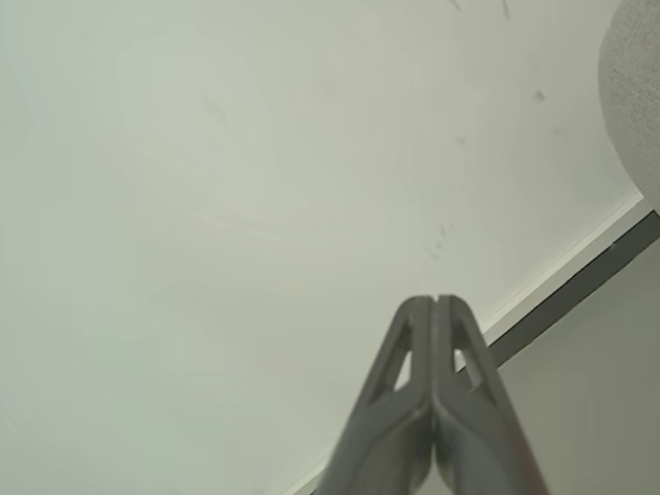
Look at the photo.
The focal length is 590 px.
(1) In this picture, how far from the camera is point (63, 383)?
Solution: roughly 83.2 centimetres
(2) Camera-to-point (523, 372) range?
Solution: roughly 77.6 centimetres
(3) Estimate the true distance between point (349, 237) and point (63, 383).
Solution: roughly 42.9 centimetres
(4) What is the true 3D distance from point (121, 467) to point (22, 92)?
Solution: roughly 55.9 centimetres
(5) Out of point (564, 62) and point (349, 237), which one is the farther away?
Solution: point (349, 237)
